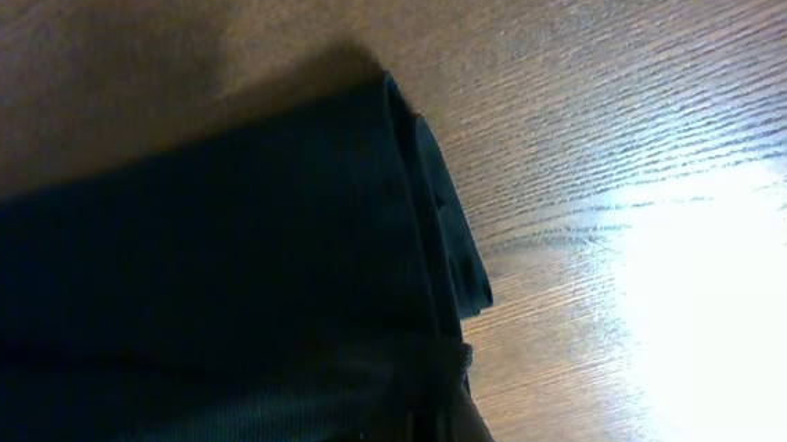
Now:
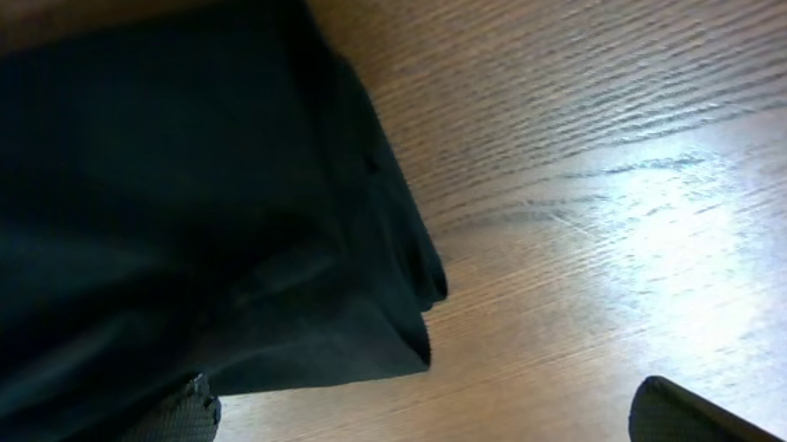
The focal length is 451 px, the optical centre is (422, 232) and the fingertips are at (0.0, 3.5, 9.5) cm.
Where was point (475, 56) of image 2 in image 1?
[526, 114]
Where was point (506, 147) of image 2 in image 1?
[548, 184]
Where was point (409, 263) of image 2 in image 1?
[463, 274]
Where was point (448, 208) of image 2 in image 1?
[499, 231]
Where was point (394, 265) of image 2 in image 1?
[453, 277]
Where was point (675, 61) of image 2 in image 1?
[687, 119]
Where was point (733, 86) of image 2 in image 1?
[736, 139]
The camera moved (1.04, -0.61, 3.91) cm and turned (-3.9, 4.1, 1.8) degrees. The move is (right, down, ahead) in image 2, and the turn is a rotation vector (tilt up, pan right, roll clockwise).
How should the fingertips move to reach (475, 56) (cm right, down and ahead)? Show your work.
Same point in image 1: (526, 114)
Lens distortion: small
Without the rotation = (526, 114) rotated by (3.9, -4.1, -1.8) degrees = (490, 80)
Shift in y = 80 - 56 = 24 px
Pixels from centre = 80 - 232 = -152 px
Depth = (focal length * move down - pixels from centre * move ahead) / shift = (451 * (-0.61) - (-152) * 3.91) / 24 = (-275.11 - (-594.32)) / 24 = 319.21 / 24 = 13.3 cm
Right of the camera = (x - centre x) * depth / focal length = (475 - 422) * 13.3 / 451 = 1.6 cm
Down from the camera = (y - centre y) * depth / focal length = (56 - 232) * 13.3 / 451 = -5.2 cm
From the fingertips = (right, down, depth) - fingertips = (1.6, -5.2, 13.3) - (0.0, 3.5, 9.5) = (1.6, -8.7, 3.8) cm
Between the fingers? no
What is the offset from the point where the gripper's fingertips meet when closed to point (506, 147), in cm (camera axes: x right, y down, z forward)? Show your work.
Same point in image 1: (548, 184)
Lens distortion: small
Without the rotation = (548, 184) rotated by (3.9, -4.1, -1.8) degrees = (513, 150)
Shift in x = 513 - 506 = 7 px, too small to triangulate
Estimated depth ≈ 15.2 cm
Right of the camera = (x - centre x) * depth / focal length = (506 - 422) * 15.2 / 451 = 2.8 cm
Down from the camera = (y - centre y) * depth / focal length = (147 - 232) * 15.2 / 451 = -2.9 cm
From the fingertips = (right, down, depth) - fingertips = (2.8, -2.9, 15.2) - (0.0, 3.5, 9.5) = (2.8, -6.4, 5.7) cm
Between the fingers? no
